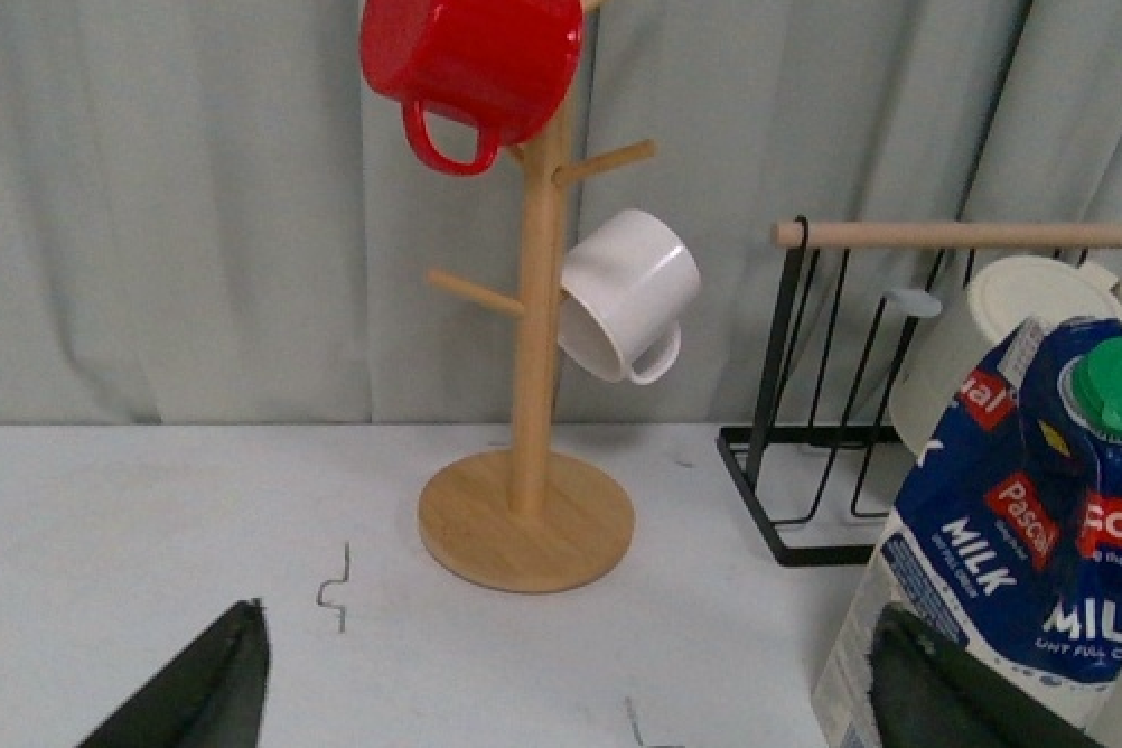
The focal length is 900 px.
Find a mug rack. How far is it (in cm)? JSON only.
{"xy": [800, 240], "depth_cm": 46.2}
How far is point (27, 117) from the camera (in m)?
0.481
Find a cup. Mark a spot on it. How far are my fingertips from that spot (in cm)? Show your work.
Where the fingertips would meet: at (549, 610), depth ≈ 10.2 cm
Cup: at (473, 32), depth ≈ 33.7 cm
Ahead = object depth - fingertip depth = 33.7 - 10.2 = 23.5 cm
Right of the fingertips ≈ -0.8 cm
Down from the fingertips ≈ -16.9 cm
Straight-line distance = sqrt(ahead^2 + right^2 + down^2) = sqrt(23.5^2 + (-0.8)^2 + (-16.9)^2) = 29.0 cm
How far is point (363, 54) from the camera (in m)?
0.369
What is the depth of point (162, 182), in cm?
49.3
